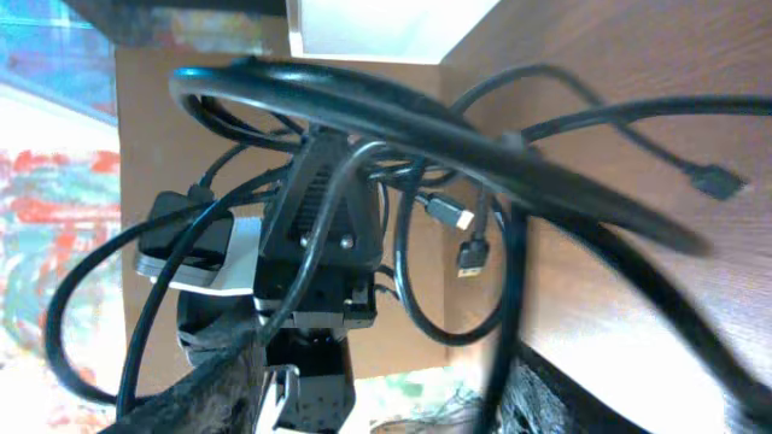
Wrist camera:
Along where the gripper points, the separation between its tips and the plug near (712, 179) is 10.5 inches.
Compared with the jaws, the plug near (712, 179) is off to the right.
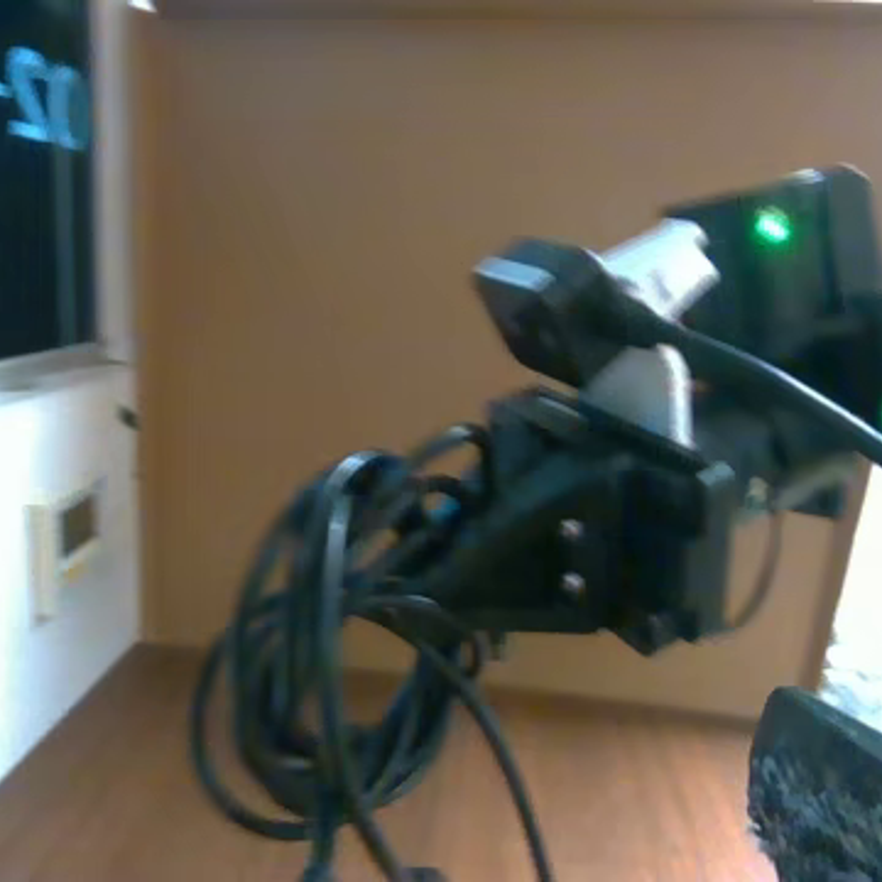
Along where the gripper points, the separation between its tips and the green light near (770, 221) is 8.9 inches.
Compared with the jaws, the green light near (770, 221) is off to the right.
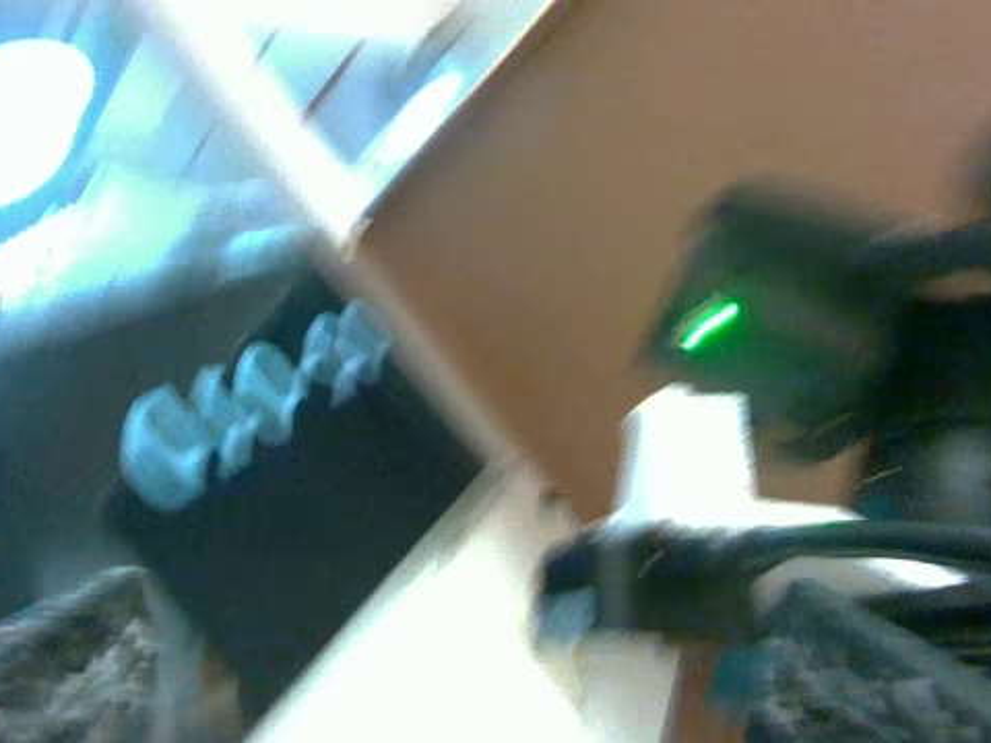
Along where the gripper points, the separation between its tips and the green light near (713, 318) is 4.5 inches.
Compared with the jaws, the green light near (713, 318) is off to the right.
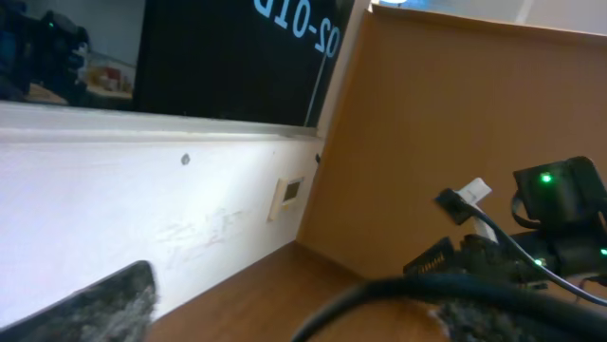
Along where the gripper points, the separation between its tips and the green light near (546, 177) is 8.7 inches.
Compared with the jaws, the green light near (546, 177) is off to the right.
